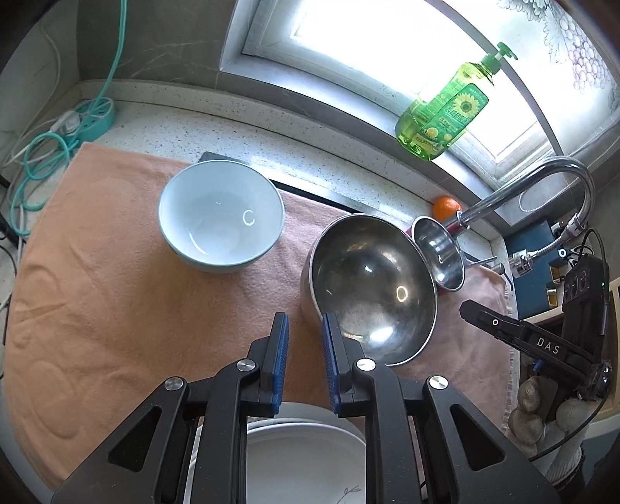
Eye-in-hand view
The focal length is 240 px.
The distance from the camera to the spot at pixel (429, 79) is 34.8 cm.
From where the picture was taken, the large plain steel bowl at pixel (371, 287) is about 24.1 cm away.
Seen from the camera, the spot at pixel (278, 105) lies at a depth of 34.0 cm.
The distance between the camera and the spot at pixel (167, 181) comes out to 23.6 cm.
